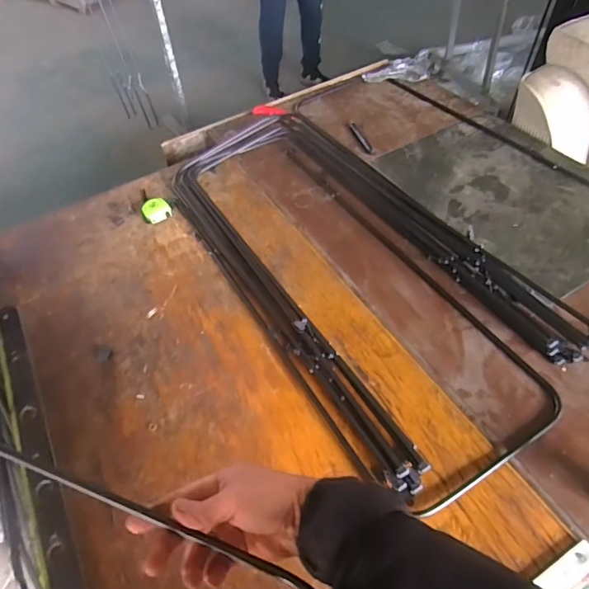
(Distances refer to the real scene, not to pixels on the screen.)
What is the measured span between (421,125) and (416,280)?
0.587m

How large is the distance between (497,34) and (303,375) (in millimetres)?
2383

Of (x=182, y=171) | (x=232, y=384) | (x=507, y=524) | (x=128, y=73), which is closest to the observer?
(x=507, y=524)

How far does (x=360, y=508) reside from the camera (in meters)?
0.411

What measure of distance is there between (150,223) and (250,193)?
0.250 meters

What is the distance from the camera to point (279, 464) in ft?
2.412

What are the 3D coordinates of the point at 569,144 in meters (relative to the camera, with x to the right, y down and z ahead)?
(0.738, -0.401, 1.269)

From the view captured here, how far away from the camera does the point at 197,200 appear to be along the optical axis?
114.7 centimetres

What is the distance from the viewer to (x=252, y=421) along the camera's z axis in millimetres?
784

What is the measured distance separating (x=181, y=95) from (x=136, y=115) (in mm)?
272

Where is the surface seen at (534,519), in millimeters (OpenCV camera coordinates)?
(328, 306, 645)

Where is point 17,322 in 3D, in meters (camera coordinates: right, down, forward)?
(-0.559, 0.057, 0.955)

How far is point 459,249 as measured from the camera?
3.070ft

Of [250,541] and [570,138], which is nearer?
[250,541]

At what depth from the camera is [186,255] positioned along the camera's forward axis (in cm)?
104.4

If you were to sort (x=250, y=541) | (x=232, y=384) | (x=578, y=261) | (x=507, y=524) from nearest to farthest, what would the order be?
(x=250, y=541) → (x=507, y=524) → (x=232, y=384) → (x=578, y=261)

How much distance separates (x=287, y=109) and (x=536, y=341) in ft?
3.239

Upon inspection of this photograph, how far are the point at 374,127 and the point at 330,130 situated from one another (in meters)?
0.124

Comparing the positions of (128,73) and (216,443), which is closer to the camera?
(216,443)

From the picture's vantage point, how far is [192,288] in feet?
3.211

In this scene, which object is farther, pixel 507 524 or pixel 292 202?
pixel 292 202

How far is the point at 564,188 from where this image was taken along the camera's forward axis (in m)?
1.079

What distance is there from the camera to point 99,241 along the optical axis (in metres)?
1.089
